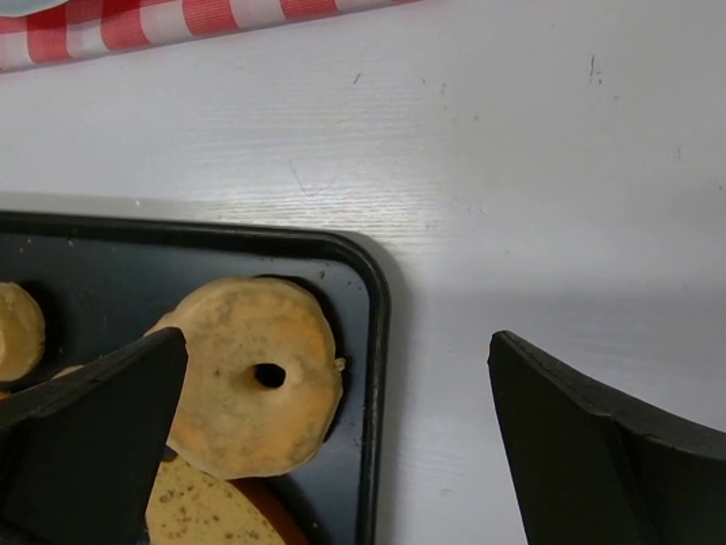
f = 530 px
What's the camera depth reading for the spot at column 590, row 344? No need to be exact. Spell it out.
Twenty-six centimetres
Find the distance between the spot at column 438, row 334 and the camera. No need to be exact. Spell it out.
Twenty-eight centimetres
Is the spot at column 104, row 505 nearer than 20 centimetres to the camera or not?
Yes
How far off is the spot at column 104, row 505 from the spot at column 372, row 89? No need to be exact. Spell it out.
Twenty-three centimetres
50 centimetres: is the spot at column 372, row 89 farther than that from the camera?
No
